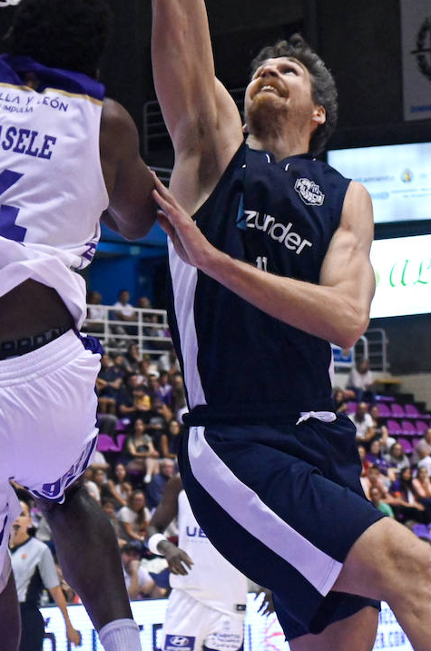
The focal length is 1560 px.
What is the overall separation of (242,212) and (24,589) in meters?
7.23

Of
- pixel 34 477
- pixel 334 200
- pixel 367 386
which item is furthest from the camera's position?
pixel 367 386

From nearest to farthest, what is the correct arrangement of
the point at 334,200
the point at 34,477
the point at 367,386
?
the point at 34,477 → the point at 334,200 → the point at 367,386

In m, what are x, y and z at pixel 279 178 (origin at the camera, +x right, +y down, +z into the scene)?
(0.18, -0.42, 4.45)

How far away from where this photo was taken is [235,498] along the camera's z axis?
13.4ft

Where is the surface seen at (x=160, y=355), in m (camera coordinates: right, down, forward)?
(-0.85, 0.46, 23.76)

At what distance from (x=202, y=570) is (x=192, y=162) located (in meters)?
4.67

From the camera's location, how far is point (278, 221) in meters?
4.40

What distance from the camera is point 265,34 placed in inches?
1160

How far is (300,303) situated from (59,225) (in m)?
0.71

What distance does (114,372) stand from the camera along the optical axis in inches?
803

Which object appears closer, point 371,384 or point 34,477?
point 34,477

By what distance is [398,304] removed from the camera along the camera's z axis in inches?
1098

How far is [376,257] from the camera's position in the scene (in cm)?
2822

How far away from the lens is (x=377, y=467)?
20.8m

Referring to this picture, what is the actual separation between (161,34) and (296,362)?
100cm

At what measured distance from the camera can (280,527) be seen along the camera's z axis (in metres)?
3.95

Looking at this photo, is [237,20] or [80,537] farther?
[237,20]

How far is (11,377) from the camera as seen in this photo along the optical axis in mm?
3581

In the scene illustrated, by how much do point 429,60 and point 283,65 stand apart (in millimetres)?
23533

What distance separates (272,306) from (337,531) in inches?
23.3

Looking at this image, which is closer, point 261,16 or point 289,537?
point 289,537

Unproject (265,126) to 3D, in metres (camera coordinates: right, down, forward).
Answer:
(0.15, -0.59, 4.66)
